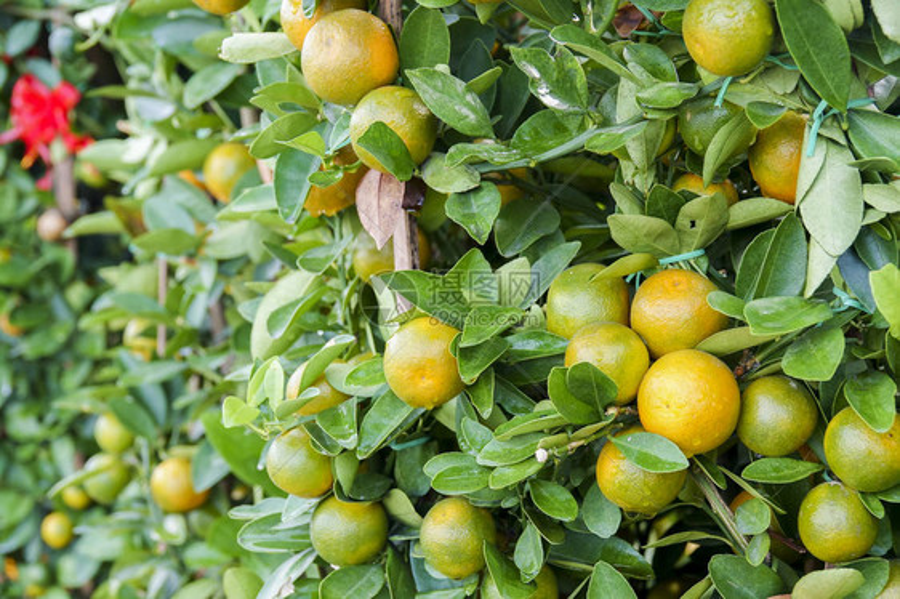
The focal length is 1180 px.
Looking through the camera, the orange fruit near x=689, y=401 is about 0.50 m away.
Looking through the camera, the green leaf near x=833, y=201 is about 0.50 m away.
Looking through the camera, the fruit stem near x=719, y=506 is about 0.54 m away.
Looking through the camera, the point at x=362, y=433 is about 0.58 m away.
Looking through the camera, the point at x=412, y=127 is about 0.57 m away.
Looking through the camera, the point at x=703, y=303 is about 0.52 m away.
